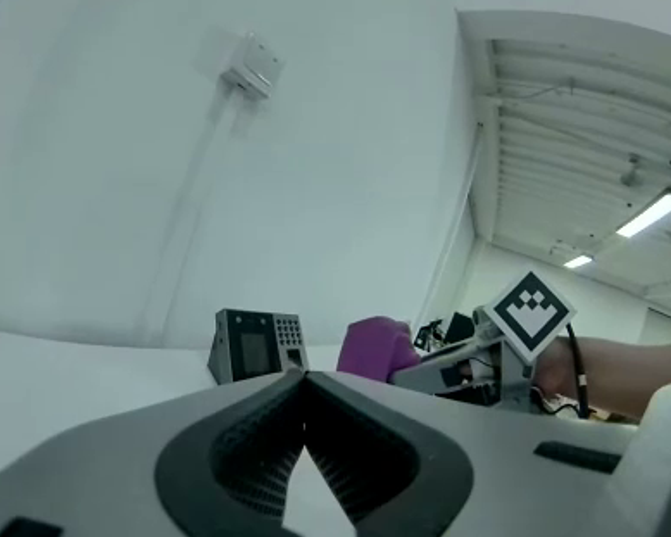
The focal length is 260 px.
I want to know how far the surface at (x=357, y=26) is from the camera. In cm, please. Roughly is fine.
approx. 52cm
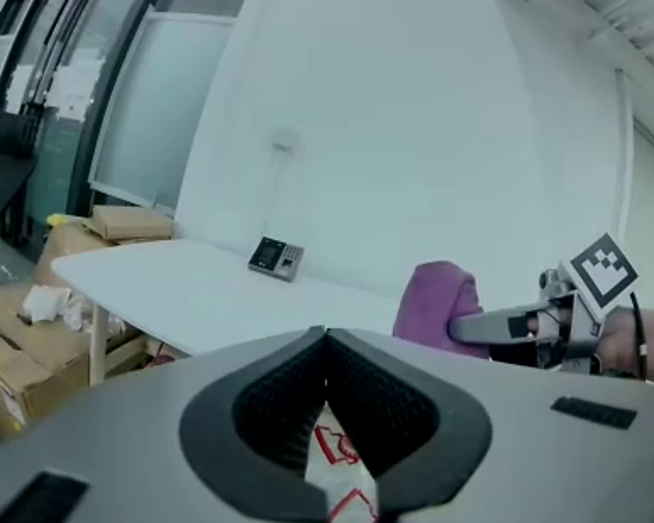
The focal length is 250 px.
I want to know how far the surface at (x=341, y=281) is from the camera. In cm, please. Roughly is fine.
approx. 107cm
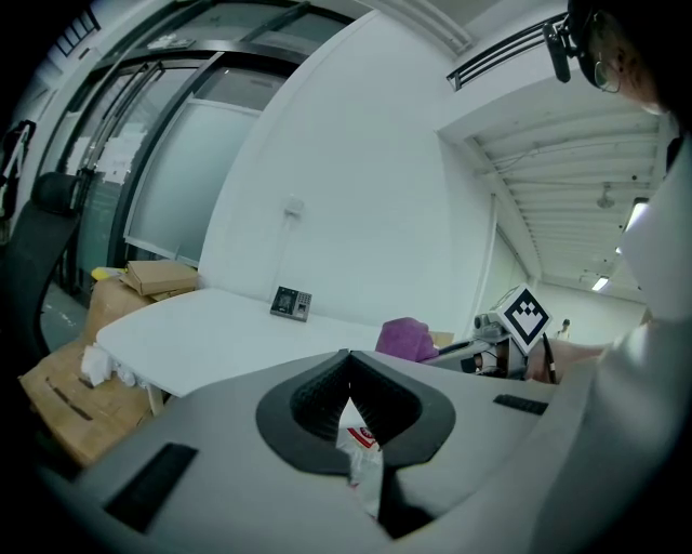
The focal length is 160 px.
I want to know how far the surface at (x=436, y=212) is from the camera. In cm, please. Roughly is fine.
approx. 114cm
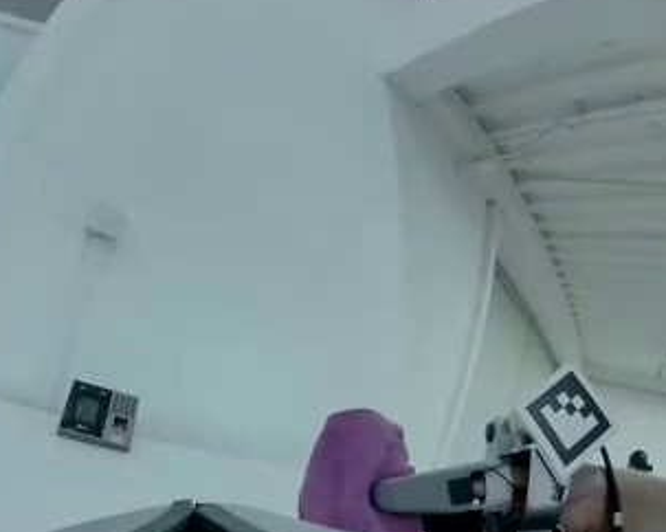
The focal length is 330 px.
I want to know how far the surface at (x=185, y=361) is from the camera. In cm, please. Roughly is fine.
approx. 82cm
